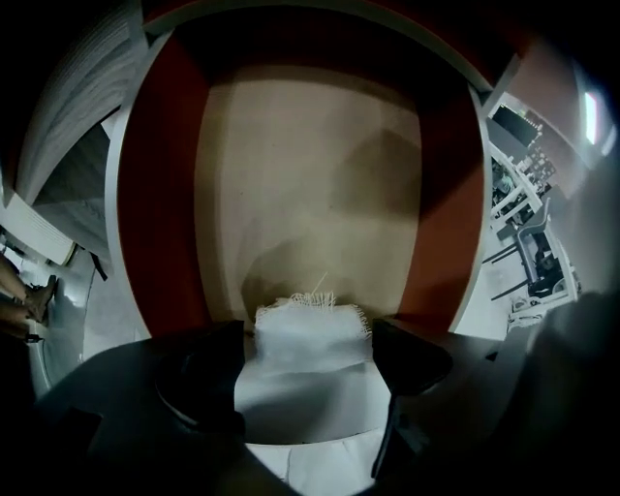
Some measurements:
(1) Length of the straight line joining the surface at (313, 288) and the open desk drawer near (311, 166) (cm)?
Solution: 8.4 centimeters.
(2) Quick sanity check: the open desk drawer near (311, 166) more than 5 centimeters out from the camera?
Solution: Yes.
(3) Estimate the camera's range to the surface at (414, 153). (Unit: cm)
Solution: 8.7 centimeters.
(4) Give the depth of the surface at (194, 190) relative to the camera. (Unit: cm)
Solution: 8.2 centimeters.
(5) Checking: how far is the surface at (424, 208) from my camera right now (cm)?
Solution: 9.3 centimeters.
(6) In this photo, does the surface at (374, 156) lie less than 6 centimeters from the point the shot was taken from?
Solution: No.
